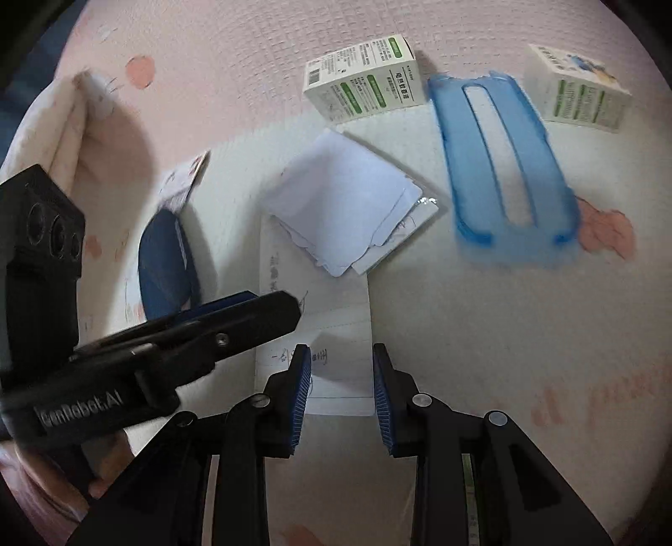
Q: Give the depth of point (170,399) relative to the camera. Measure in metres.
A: 0.071 m.
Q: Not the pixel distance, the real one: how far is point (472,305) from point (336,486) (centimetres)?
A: 11.6 cm.
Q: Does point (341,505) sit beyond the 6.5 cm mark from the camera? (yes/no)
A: Yes.
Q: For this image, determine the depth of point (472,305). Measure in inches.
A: 4.3 in.
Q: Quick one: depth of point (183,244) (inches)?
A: 7.8 in.
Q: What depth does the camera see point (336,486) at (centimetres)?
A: 10.6 cm.
